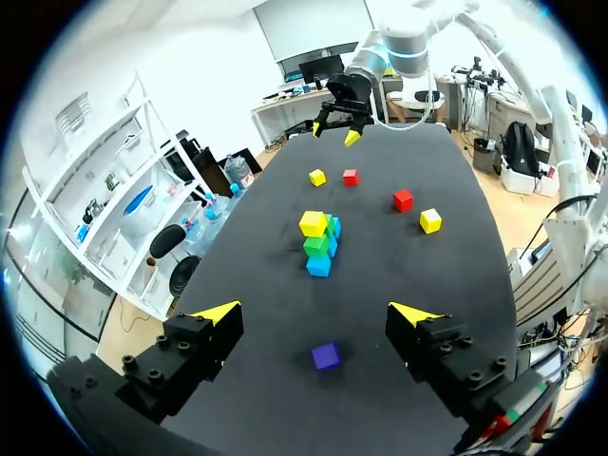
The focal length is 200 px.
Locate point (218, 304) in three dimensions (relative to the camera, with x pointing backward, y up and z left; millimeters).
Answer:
(-357, -148, 193)

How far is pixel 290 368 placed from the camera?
0.806 feet

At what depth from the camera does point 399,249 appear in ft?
1.08

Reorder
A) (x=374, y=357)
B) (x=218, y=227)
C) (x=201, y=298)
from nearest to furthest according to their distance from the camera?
(x=374, y=357) < (x=201, y=298) < (x=218, y=227)

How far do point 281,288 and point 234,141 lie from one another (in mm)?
2650

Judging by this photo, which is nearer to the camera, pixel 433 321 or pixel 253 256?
pixel 433 321

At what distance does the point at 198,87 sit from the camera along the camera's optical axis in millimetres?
1655

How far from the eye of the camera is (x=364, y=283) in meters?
0.31

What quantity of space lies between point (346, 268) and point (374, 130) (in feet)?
1.96

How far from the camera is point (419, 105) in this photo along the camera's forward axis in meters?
1.56

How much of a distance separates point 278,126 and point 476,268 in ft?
11.57

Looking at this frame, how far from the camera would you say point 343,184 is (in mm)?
497

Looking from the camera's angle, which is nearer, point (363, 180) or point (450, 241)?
point (450, 241)

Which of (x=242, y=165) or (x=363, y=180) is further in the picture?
(x=242, y=165)

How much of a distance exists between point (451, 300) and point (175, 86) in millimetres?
2745

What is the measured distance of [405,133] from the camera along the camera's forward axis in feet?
2.00

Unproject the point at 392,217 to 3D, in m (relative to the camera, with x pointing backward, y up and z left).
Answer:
(-0.380, 0.030, -0.160)

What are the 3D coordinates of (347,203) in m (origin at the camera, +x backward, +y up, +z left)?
(-0.444, 0.064, -0.076)

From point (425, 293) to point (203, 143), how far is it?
8.330ft

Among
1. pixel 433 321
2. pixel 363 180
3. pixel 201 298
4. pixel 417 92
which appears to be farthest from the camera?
pixel 417 92

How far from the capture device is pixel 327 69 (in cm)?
213.7

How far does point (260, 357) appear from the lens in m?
0.27

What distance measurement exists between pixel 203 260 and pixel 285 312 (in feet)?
0.94
